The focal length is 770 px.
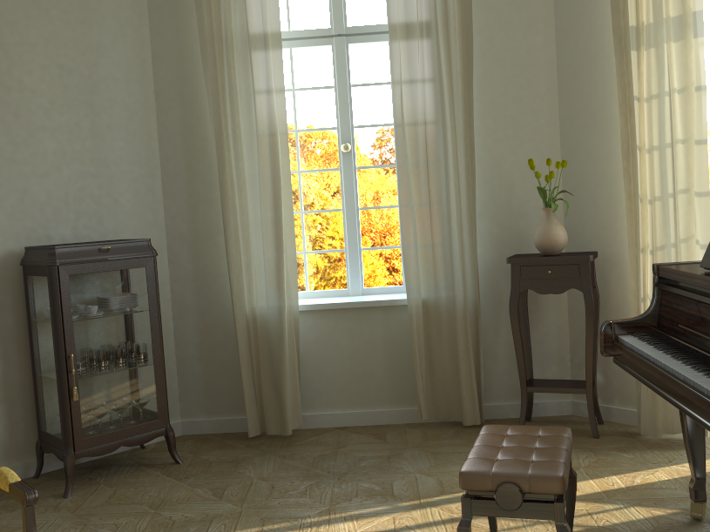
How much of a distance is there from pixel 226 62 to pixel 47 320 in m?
1.96

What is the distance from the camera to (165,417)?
4.69 m

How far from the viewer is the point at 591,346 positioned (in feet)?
15.3

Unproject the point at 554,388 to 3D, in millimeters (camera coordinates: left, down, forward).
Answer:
(-1242, 764, 4795)

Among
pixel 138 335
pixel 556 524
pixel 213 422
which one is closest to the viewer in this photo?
pixel 556 524

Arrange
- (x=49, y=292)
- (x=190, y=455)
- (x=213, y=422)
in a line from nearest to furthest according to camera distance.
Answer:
(x=49, y=292) → (x=190, y=455) → (x=213, y=422)

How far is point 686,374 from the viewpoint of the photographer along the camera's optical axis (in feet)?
8.63

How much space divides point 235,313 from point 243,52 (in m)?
1.69

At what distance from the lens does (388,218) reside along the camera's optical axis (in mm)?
5512

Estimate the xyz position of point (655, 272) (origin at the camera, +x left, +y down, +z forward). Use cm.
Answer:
(-133, 3, 341)

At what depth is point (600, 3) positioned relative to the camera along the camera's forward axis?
188 inches

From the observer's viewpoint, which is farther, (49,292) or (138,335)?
(138,335)

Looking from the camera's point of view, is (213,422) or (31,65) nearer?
(31,65)

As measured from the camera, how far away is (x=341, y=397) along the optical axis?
17.4 feet

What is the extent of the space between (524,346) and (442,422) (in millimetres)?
763

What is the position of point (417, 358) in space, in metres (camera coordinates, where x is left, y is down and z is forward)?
(-0.41, 0.60, 5.05)

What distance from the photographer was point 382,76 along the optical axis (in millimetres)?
5436

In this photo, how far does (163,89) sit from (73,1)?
2.48ft

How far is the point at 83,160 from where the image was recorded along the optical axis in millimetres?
4893

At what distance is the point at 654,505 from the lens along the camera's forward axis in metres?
3.64

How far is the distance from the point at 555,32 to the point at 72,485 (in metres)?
4.05

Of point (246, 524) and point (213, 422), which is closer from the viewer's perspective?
point (246, 524)

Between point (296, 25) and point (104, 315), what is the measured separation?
244 cm
